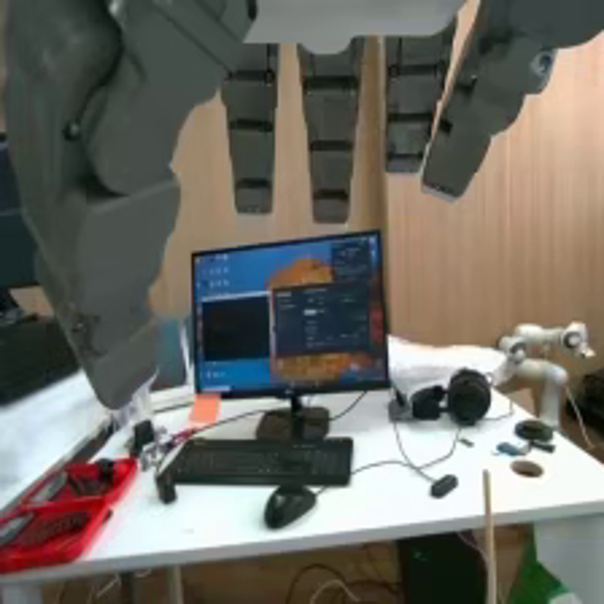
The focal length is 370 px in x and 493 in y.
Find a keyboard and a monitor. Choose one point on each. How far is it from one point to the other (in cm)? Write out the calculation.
Keyboard: at (327, 462), depth: about 83.1 cm
Monitor: at (287, 319), depth: about 102.7 cm
Offset in the image plane: about 25.6 cm
Depth offset = 102.7 - 83.1 = 19.6 cm
Distance = sqrt(offset in the image plane^2 + depth offset^2) = sqrt(25.6^2 + 19.6^2) = 32.2 cm
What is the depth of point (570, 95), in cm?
245.0
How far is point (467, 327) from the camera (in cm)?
253.5
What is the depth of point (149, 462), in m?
0.94
